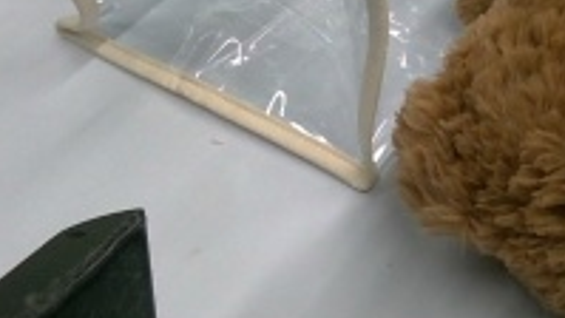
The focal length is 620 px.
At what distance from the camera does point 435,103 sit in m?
0.187

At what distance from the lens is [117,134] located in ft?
1.007

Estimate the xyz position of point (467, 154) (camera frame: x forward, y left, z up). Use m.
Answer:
(0.178, -0.055, 0.001)

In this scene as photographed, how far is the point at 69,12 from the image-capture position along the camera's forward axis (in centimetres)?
37.1

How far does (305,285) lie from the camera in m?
0.241

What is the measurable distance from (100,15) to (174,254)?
0.166 meters

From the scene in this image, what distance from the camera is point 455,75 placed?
7.15 inches

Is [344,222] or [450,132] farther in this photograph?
[344,222]

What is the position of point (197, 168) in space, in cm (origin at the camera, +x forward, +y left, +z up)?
(28.6, 3.7, -0.5)

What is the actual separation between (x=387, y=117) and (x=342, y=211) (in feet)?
0.181

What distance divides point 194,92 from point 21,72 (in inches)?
3.97

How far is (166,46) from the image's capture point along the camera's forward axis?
0.340m

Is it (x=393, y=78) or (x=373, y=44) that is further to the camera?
(x=393, y=78)

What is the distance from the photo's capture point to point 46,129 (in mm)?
317

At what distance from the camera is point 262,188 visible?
10.76 inches

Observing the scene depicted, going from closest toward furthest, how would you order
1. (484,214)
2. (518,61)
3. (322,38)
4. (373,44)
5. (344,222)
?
(518,61), (484,214), (373,44), (344,222), (322,38)

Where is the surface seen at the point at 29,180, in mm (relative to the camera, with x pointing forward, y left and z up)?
(298, 114, -10)

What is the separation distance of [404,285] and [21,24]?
0.874 ft

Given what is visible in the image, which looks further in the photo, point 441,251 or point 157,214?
point 157,214

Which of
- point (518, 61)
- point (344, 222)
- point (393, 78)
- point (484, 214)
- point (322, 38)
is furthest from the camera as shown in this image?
point (322, 38)

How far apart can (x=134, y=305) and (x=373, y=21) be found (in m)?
0.158

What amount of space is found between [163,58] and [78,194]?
8.8cm

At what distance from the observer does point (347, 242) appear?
0.818ft
